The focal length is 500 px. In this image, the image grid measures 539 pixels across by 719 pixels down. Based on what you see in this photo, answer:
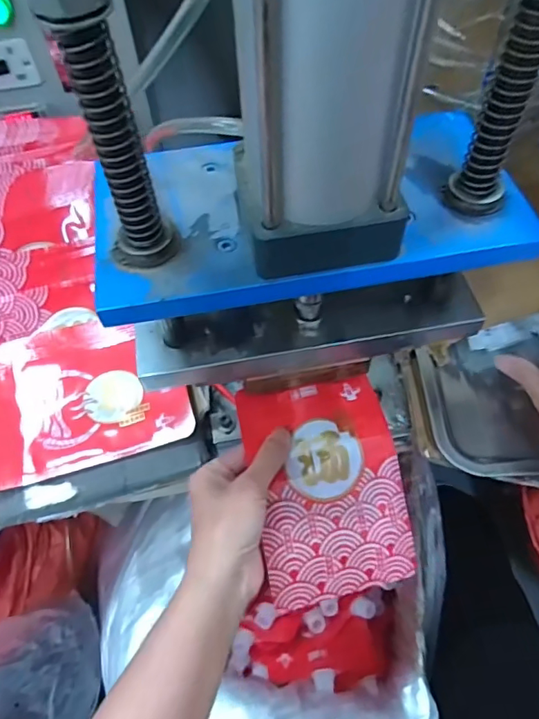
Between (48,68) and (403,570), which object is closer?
(403,570)

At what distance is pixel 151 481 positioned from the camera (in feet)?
1.36

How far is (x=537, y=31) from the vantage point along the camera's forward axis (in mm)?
205

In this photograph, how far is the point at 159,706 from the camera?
0.898ft

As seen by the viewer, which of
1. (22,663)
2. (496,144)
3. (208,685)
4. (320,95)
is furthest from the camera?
(22,663)

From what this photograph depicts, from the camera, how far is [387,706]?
461mm

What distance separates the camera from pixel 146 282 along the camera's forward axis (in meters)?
0.25

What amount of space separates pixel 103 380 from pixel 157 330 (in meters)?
0.14

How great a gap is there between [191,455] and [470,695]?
334 millimetres

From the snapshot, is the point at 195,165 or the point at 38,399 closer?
the point at 195,165

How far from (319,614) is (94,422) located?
0.33 meters

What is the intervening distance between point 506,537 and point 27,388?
96.7 centimetres

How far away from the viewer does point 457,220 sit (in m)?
0.27

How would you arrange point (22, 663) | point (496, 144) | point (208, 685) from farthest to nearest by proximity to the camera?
point (22, 663)
point (208, 685)
point (496, 144)

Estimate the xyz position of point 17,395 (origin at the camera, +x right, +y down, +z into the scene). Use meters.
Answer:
(-0.218, 0.031, 0.435)

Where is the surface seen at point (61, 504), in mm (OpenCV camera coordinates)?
(-167, 116, 404)

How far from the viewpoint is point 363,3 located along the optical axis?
16.4cm

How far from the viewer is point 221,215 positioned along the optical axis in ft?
0.91

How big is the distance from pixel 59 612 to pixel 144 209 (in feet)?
1.50

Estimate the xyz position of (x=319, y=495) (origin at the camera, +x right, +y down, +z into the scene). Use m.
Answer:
(0.037, 0.101, 0.374)

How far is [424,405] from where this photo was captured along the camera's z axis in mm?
448

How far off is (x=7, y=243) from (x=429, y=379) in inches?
15.91

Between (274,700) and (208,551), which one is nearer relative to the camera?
(208,551)
